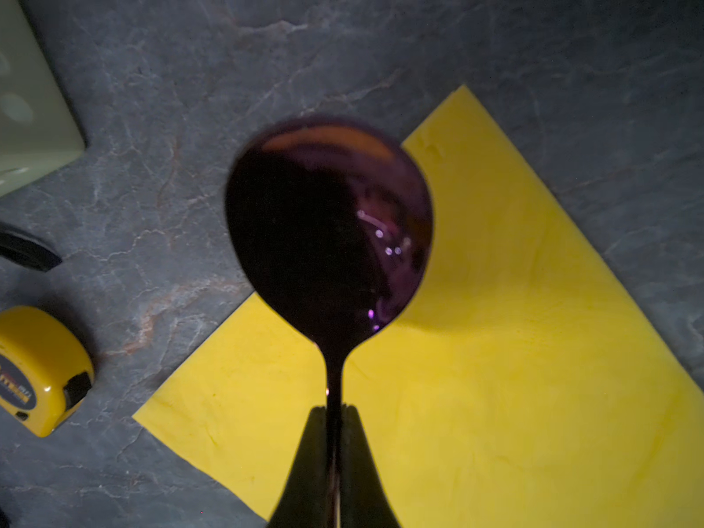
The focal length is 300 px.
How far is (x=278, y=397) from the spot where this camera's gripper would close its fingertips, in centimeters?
5.6

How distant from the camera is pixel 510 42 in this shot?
0.088m

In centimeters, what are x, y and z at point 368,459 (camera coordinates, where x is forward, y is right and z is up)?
(7.3, 0.4, -4.3)

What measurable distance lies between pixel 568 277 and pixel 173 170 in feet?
0.497

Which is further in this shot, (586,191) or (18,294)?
(18,294)

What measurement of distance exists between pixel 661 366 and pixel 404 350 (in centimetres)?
8.8

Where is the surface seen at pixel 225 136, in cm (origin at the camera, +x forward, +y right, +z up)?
(10.7, -4.8, 4.5)

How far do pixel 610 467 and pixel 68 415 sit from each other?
0.255 m

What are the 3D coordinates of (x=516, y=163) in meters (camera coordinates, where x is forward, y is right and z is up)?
(0.098, 0.052, 0.030)

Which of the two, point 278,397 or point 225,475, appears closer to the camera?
point 278,397

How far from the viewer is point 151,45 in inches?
3.93

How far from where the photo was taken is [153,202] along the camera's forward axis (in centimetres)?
12.0

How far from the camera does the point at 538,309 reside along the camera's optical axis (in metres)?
0.112

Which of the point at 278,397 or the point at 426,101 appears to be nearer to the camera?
the point at 426,101

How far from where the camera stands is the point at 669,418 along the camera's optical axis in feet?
0.392

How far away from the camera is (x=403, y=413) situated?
135mm

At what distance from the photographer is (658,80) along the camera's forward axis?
8.8cm

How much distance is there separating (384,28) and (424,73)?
0.018 meters

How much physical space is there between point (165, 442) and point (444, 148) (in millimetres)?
191

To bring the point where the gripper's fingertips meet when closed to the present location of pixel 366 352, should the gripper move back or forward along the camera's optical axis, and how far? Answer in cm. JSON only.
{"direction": "forward", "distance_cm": 3.2}

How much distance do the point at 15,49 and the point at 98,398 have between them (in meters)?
0.166

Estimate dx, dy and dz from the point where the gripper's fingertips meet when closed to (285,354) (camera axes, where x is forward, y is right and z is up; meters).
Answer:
(0.039, -0.023, 0.009)

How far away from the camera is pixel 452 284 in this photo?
0.370 feet

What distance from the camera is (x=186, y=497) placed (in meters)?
0.186

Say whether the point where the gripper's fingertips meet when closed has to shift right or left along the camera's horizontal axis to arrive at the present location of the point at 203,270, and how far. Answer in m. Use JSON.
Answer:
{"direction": "left", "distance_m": 0.059}
